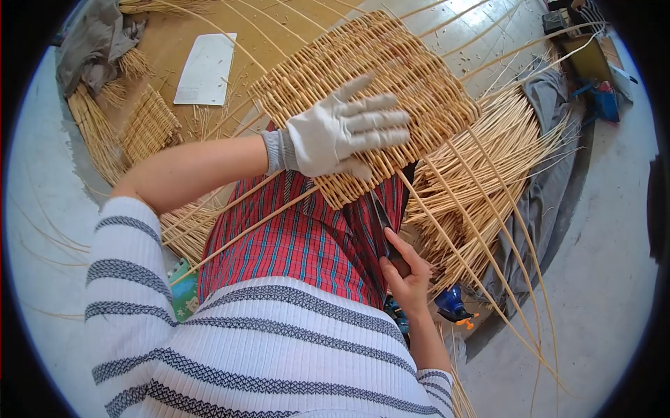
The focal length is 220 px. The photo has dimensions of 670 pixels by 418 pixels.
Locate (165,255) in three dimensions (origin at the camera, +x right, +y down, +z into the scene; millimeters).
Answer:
(-747, 205, 702)

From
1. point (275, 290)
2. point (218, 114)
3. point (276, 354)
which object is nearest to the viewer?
point (276, 354)

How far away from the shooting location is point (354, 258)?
0.362m

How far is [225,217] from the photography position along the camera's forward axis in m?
0.370

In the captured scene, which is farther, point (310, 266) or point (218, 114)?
point (218, 114)

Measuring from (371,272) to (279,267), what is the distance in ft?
0.560

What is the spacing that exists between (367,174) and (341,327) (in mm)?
192

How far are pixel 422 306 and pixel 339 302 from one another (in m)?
0.170

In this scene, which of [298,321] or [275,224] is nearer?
[298,321]

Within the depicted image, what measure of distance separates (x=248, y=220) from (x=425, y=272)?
0.306 metres

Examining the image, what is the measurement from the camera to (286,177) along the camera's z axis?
13.57 inches

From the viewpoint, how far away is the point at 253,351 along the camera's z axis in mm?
139

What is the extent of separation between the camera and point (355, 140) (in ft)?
0.834

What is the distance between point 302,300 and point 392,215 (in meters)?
0.211

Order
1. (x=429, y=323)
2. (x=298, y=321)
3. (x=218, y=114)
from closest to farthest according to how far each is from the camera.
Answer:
(x=298, y=321) < (x=429, y=323) < (x=218, y=114)

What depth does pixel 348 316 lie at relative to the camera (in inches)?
8.87

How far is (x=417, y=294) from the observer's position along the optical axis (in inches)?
12.07

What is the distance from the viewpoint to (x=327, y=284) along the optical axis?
312 mm

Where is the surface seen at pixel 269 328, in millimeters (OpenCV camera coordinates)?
(-60, 108, 165)

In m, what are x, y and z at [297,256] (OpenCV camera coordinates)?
(-0.061, 0.077, 0.334)

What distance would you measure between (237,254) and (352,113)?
0.279 m

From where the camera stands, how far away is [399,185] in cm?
33.1

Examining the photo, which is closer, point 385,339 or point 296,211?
point 385,339
